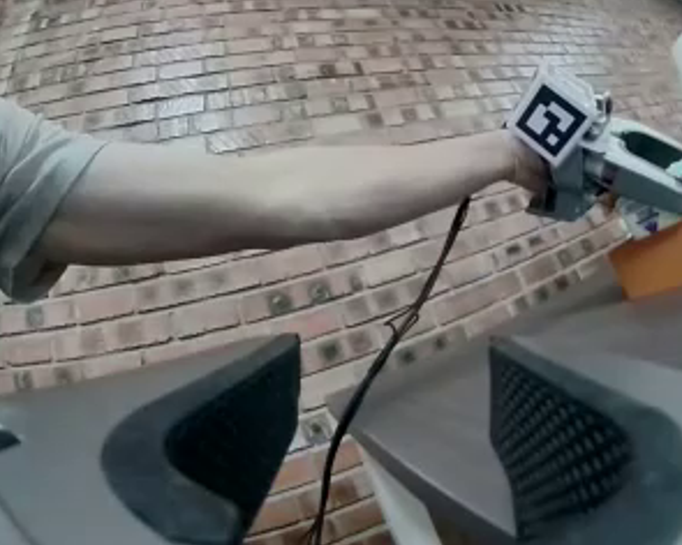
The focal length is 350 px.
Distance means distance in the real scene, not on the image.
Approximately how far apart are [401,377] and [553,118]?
0.355m

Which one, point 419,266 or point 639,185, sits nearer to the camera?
point 639,185

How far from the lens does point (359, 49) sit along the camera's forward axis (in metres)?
0.821

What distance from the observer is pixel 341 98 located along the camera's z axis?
0.773 metres

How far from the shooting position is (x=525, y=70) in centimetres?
91.7

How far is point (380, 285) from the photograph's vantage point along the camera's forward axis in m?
0.693

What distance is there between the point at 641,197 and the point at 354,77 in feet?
2.469

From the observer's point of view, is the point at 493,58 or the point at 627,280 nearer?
the point at 627,280

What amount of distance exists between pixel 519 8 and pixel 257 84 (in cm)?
114.0

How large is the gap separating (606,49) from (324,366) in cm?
169.5

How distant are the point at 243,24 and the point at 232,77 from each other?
206 millimetres

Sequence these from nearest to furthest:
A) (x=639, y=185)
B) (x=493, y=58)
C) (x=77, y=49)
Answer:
(x=639, y=185), (x=77, y=49), (x=493, y=58)

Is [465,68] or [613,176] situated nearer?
[613,176]

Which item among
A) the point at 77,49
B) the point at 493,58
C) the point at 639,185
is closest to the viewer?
the point at 639,185

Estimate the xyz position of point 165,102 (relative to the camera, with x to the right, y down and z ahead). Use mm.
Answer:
(-418, -366, 704)

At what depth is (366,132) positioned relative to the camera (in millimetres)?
762

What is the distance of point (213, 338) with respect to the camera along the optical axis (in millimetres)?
632

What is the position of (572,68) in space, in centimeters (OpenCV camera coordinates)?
(86.5, -72.3, 97.1)

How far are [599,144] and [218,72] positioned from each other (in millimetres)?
821

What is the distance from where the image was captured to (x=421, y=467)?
180mm

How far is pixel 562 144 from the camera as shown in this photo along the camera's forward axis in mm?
261

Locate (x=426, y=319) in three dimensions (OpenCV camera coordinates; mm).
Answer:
(166, 97, 691)

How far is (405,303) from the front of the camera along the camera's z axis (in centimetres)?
69.1
